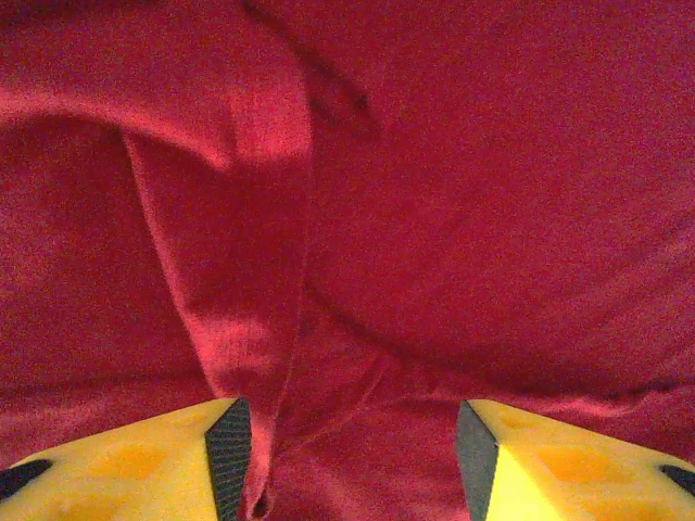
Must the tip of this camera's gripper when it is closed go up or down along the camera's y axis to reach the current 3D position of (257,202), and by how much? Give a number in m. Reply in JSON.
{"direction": "up", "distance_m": 0.050}

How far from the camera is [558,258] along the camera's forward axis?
23.2 centimetres

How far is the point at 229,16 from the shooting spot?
0.430 feet

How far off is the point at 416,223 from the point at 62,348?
0.142 meters

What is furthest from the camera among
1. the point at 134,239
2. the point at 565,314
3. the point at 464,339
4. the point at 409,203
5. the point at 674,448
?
the point at 674,448

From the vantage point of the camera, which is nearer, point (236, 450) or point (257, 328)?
point (236, 450)

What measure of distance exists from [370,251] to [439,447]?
13.6cm

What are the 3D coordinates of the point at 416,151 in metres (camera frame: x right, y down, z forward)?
(0.028, -0.045, 0.176)

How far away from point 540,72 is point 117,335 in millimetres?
202

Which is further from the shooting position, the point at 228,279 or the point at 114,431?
the point at 228,279

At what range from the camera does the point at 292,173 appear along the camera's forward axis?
0.151m

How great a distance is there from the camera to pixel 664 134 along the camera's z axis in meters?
0.230

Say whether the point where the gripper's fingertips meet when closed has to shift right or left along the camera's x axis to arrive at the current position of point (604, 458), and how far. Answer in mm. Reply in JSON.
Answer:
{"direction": "right", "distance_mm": 40}

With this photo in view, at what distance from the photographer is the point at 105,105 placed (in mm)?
119

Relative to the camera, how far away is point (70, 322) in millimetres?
140

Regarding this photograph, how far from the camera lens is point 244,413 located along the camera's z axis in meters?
0.097

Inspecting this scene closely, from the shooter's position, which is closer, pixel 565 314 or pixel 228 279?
pixel 228 279

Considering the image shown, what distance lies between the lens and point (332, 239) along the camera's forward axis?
0.174 metres

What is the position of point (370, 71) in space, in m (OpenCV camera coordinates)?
(0.008, -0.069, 0.154)

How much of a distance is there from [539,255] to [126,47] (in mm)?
204

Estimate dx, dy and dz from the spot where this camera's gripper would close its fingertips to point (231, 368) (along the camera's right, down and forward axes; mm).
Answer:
(-42, 8, 55)

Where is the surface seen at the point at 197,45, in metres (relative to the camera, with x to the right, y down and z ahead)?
(-0.045, -0.065, 0.128)

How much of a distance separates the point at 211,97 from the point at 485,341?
18.2cm

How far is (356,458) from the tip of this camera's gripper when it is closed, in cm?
14.2

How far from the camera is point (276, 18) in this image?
0.450ft

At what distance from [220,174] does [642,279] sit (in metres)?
0.265

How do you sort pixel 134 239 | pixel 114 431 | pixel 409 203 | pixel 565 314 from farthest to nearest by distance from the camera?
pixel 565 314, pixel 409 203, pixel 134 239, pixel 114 431
